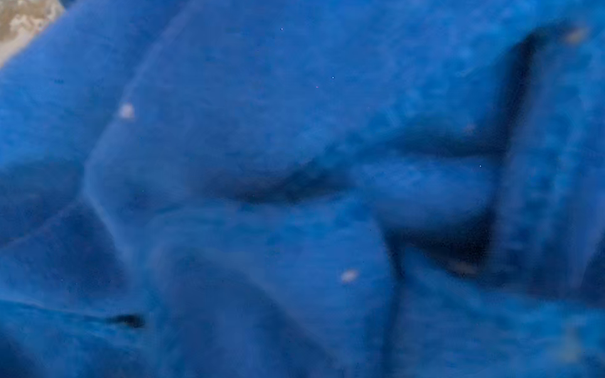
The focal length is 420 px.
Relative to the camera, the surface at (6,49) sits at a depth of 10.4 cm.
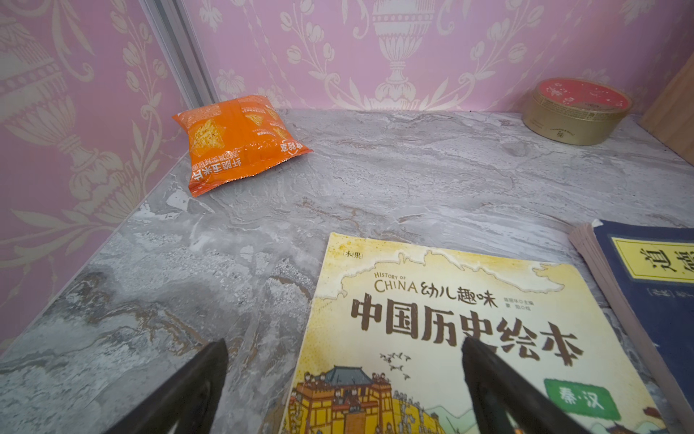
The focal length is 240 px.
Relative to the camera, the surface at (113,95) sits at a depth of 28.9 cm.
